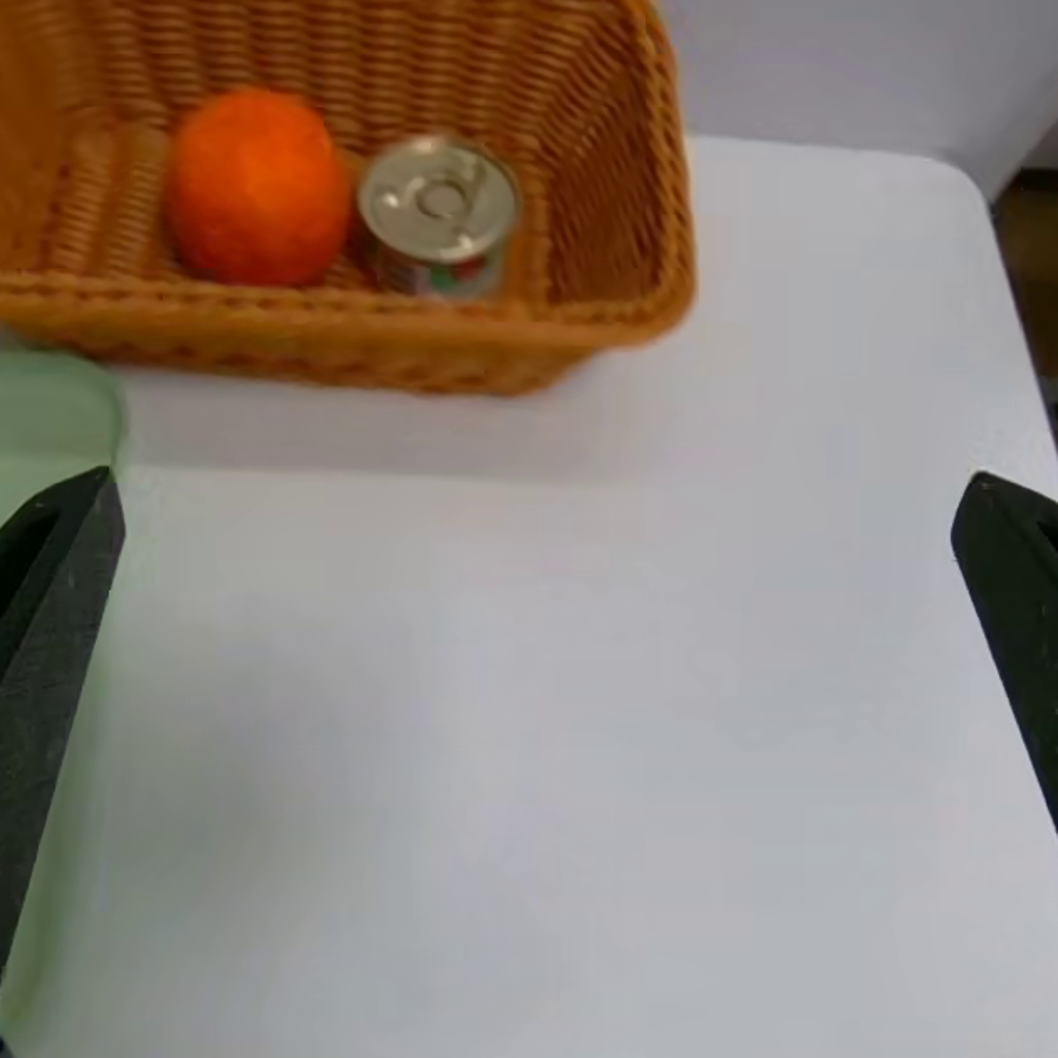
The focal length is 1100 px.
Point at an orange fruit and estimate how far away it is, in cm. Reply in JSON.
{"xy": [255, 195], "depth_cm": 41.8}
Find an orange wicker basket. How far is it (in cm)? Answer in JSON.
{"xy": [76, 41], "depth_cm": 47.8}
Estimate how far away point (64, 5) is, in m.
0.47
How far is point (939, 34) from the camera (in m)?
0.52
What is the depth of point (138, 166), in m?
0.50
